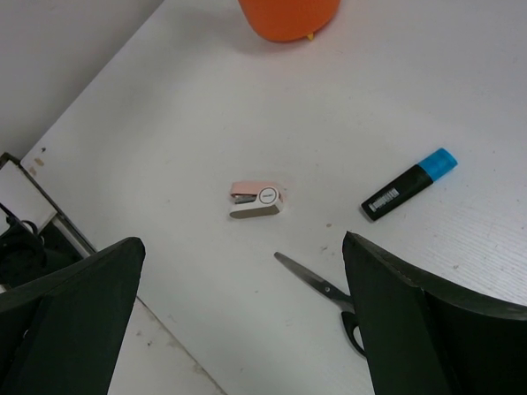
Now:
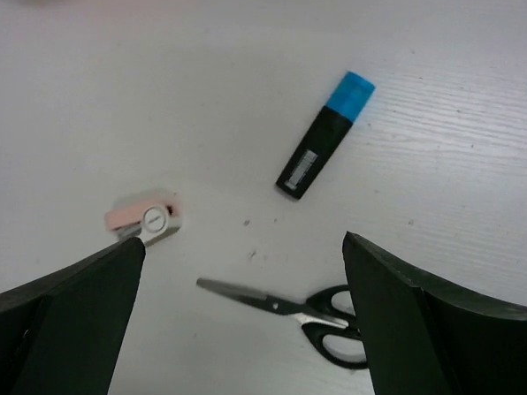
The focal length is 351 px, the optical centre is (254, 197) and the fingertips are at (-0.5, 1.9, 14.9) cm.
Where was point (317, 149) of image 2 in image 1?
[400, 190]
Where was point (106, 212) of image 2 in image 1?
[234, 182]
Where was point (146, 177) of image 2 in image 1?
[270, 171]
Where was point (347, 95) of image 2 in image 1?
[435, 162]
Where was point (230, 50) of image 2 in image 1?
[361, 113]
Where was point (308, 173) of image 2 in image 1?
[387, 204]
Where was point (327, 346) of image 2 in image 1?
[355, 336]
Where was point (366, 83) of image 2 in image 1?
[452, 159]
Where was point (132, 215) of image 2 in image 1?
[252, 188]
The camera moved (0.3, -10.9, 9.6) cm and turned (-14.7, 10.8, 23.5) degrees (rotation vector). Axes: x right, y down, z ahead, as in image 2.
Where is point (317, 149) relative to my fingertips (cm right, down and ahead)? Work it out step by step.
Same point in image 1: (400, 190)
Lens distortion: small
Corrected for the turn = (400, 190) rotated by (14.7, -10.8, -23.5) degrees = (302, 57)
Shift in y = 57 − 149 = -92 px
Pixels from centre = 57 − 197 = -140 px
Depth = (focal length × move down − pixels from centre × move ahead) ÷ shift = (351 × (-10.9) − (-140) × 9.6) ÷ (-92) = (-3825.9 − (-1344)) ÷ (-92) = -2481.9 ÷ (-92) = 27.0 cm
Right of the camera = (x − centre x) × depth ÷ focal length = (317 − 254) × 27.0 ÷ 351 = 4.8 cm
Down from the camera = (y − centre y) × depth ÷ focal length = (149 − 197) × 27.0 ÷ 351 = -3.7 cm
From the fingertips = (right, down, depth) − fingertips = (4.8, -3.7, 27.0) − (-0.5, 1.9, 14.9) = (5.3, -5.6, 12.1) cm
Between the fingers? no
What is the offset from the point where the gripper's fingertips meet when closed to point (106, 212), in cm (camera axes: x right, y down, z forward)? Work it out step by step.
Same point in image 1: (234, 182)
Lens distortion: small
Corrected for the turn = (234, 182) rotated by (14.7, -10.8, -23.5) degrees = (141, 113)
Shift in y = 113 − 212 = -99 px
Pixels from centre = 113 − 197 = -84 px
Depth = (focal length × move down − pixels from centre × move ahead) ÷ shift = (351 × (-10.9) − (-84) × 9.6) ÷ (-99) = (-3825.9 − (-806.4)) ÷ (-99) = -3019.5 ÷ (-99) = 30.5 cm
Right of the camera = (x − centre x) × depth ÷ focal length = (106 − 254) × 30.5 ÷ 351 = -12.9 cm
Down from the camera = (y − centre y) × depth ÷ focal length = (212 − 197) × 30.5 ÷ 351 = 1.3 cm
From the fingertips = (right, down, depth) − fingertips = (-12.9, 1.3, 30.5) − (-0.5, 1.9, 14.9) = (-12.4, -0.6, 15.6) cm
Between the fingers? no
